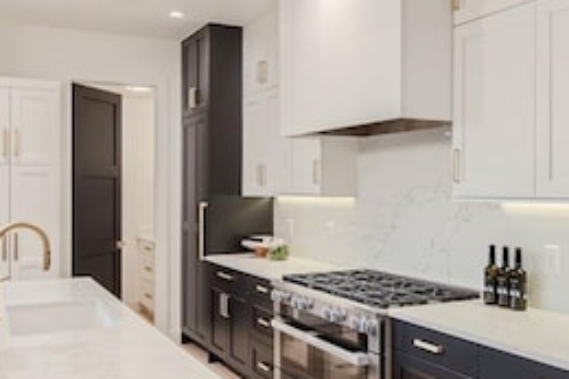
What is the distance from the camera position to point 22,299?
295 centimetres

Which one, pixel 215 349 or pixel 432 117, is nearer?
pixel 432 117

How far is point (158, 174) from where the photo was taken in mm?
5960

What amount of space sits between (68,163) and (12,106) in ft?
2.33

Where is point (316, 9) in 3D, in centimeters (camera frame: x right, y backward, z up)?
(18, -355, 97)

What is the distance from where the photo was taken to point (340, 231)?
176 inches

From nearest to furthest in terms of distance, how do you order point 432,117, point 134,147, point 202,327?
1. point 432,117
2. point 202,327
3. point 134,147

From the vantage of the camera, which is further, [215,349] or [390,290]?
[215,349]

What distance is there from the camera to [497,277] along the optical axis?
9.51 feet

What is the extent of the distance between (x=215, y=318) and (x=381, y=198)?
5.99ft

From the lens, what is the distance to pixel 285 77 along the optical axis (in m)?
3.91

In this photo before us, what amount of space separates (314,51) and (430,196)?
1.00 m

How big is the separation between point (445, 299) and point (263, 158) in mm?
2211

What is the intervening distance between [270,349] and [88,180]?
95.2 inches

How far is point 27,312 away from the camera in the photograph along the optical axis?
2.76 metres

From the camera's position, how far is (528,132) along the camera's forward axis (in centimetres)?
252

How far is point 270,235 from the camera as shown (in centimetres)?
550

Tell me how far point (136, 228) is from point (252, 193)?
2.78m

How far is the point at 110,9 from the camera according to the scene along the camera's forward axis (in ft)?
16.2

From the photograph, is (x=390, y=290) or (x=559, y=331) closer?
(x=559, y=331)

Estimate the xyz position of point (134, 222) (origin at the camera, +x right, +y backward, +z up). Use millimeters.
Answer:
(-1646, -7499, -362)

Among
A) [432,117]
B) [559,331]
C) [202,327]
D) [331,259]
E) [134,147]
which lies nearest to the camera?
[559,331]

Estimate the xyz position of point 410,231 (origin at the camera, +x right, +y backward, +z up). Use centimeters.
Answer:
(72, -369, -23)
